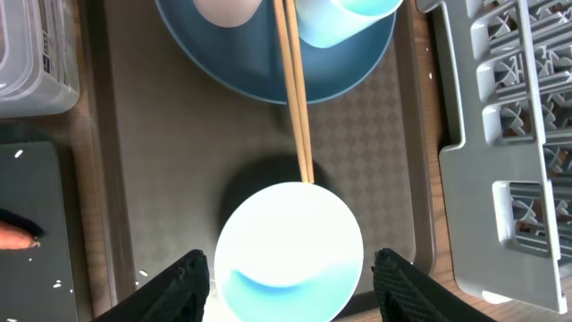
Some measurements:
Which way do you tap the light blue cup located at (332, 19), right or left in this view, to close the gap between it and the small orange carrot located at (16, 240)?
left
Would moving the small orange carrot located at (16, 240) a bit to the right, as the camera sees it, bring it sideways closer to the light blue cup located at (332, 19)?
yes
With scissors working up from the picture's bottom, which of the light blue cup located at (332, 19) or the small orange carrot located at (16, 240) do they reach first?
the small orange carrot
